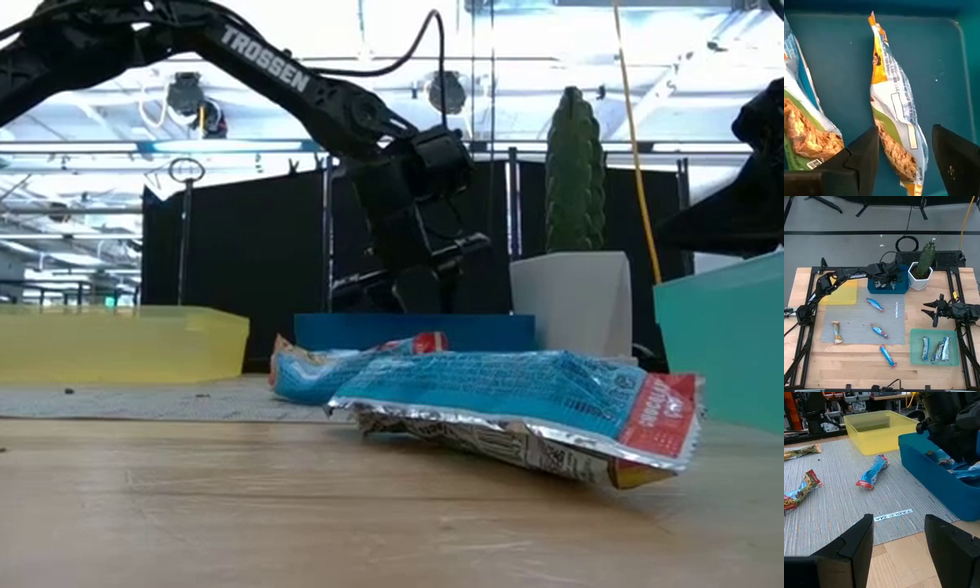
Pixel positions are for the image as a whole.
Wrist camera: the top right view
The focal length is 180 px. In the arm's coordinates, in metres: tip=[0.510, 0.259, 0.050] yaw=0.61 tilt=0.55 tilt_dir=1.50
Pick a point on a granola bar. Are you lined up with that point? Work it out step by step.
Granola bar: pixel (894, 117)
Where the gripper would land: (895, 128)
Gap right in the image ≈ 0.000 m
Gap up in the image ≈ 0.007 m
Image right, in the arm's axes = (cos(yaw), sin(yaw)) = (cos(0.61), sin(0.61)) = (0.820, 0.573)
Image up, in the arm's axes = (-sin(yaw), cos(yaw)) = (-0.573, 0.820)
Move = gap right × image right + gap up × image up = 0.000 × (0.820, 0.573) + 0.007 × (-0.573, 0.820) = (-0.004, 0.006) m
Target = tip + move = (0.510, 0.259) + (-0.004, 0.006) = (0.506, 0.265) m
Distance to move = √((-0.004)² + 0.006²) = 0.007 m
Lined up (within 0.02 m)? 0.007 < 0.02, so yes
